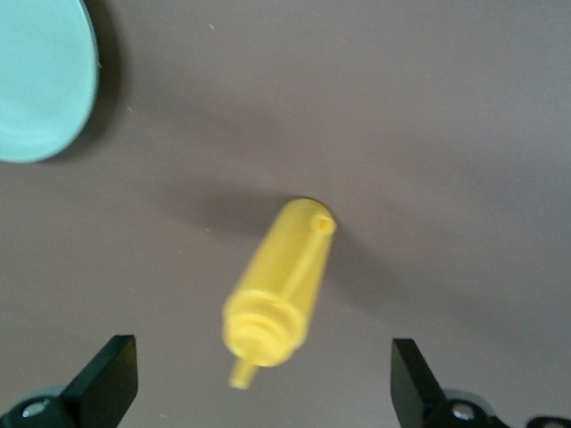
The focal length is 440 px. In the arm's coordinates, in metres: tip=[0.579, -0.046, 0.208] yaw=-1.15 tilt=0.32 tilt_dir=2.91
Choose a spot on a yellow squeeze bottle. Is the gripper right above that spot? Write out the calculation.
Yellow squeeze bottle: pixel (269, 306)
Spot straight below the gripper: (331, 172)
Offset right in the picture ≈ -0.018 m
Offset up in the picture ≈ -0.033 m
Picture right, in the arm's axes = (cos(yaw), sin(yaw)) = (cos(-1.15), sin(-1.15)) = (0.408, -0.913)
Picture up, in the arm's axes = (-sin(yaw), cos(yaw)) = (0.913, 0.408)
Move = offset right × picture right + offset up × picture up = -0.018 × (0.408, -0.913) + (-0.033) × (0.913, 0.408) = (-0.037, 0.003) m
Goal = tip + move = (0.579, -0.046) + (-0.037, 0.003) = (0.542, -0.043) m
Distance to move = √((-0.037)² + 0.003²) = 0.037 m
Lined up (within 0.02 m)? 0.037 ≥ 0.02, so no
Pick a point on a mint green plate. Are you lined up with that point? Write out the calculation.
Mint green plate: pixel (16, 45)
Spot straight below the gripper: (331, 172)
Offset right in the picture ≈ -0.267 m
Offset up in the picture ≈ 0.100 m
Picture right, in the arm's axes = (cos(yaw), sin(yaw)) = (cos(-1.15), sin(-1.15)) = (0.408, -0.913)
Picture up, in the arm's axes = (-sin(yaw), cos(yaw)) = (0.913, 0.408)
Move = offset right × picture right + offset up × picture up = -0.267 × (0.408, -0.913) + 0.100 × (0.913, 0.408) = (-0.018, 0.285) m
Goal = tip + move = (0.579, -0.046) + (-0.018, 0.285) = (0.561, 0.239) m
Distance to move = √((-0.018)² + 0.285²) = 0.286 m
Lined up (within 0.02 m)? 0.286 ≥ 0.02, so no
